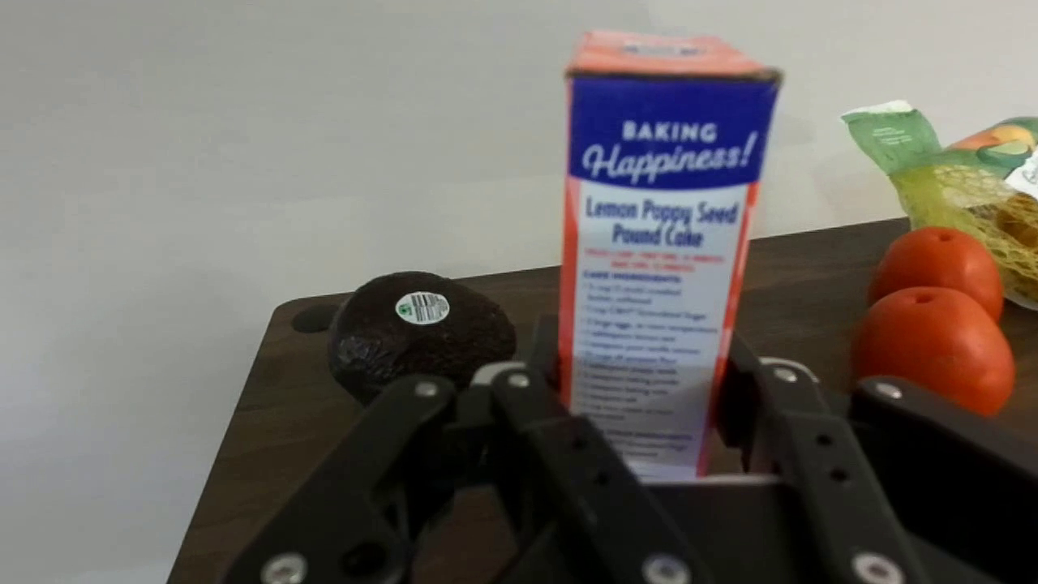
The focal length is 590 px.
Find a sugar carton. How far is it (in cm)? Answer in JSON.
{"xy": [659, 259], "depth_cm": 12.2}
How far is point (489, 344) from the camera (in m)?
0.274
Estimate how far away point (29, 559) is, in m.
0.589
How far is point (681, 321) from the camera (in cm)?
12.8
